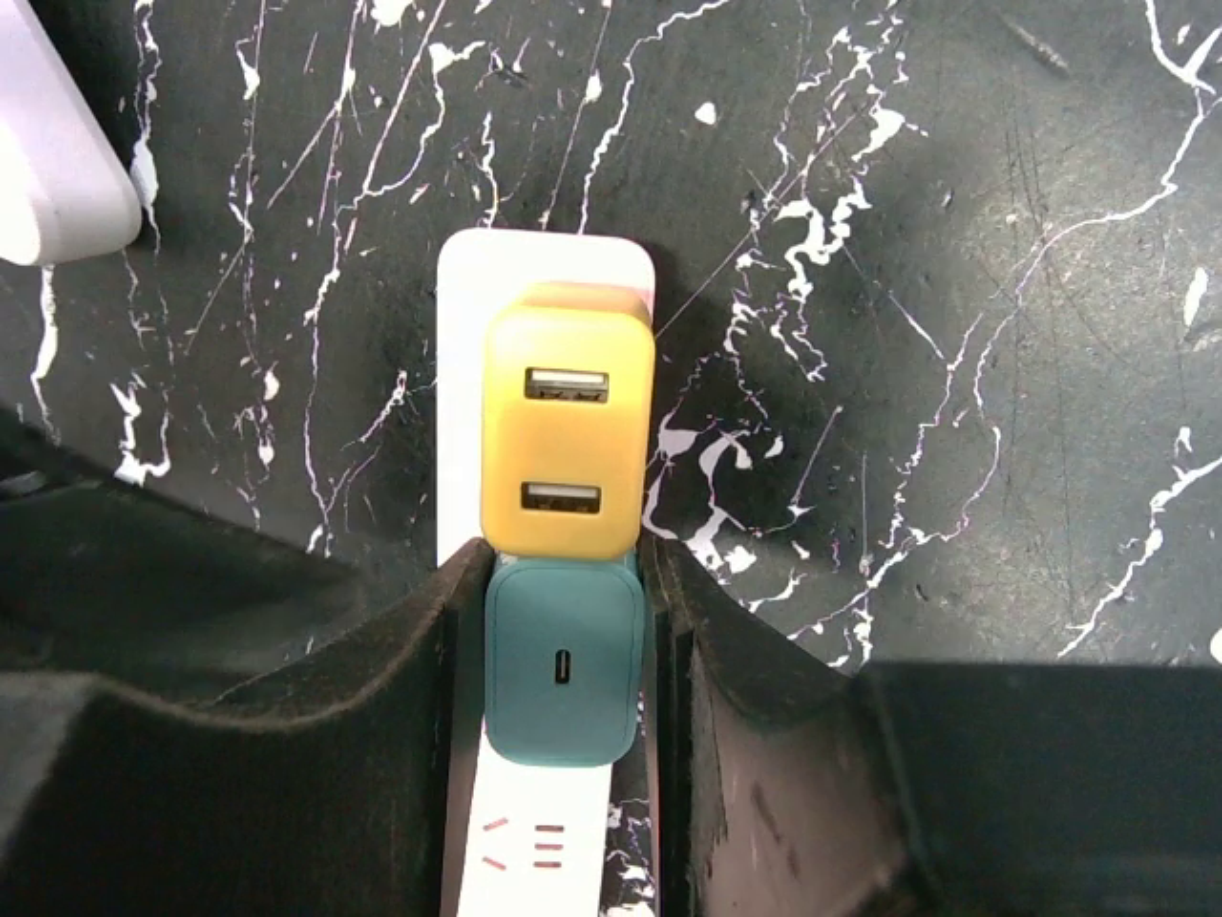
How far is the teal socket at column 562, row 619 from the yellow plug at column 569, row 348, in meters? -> 0.046 m.
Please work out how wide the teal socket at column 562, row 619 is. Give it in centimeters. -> 2.7 cm.
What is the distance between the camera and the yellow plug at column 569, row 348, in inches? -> 4.5 in.
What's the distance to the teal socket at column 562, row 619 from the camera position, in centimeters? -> 12.9 cm.
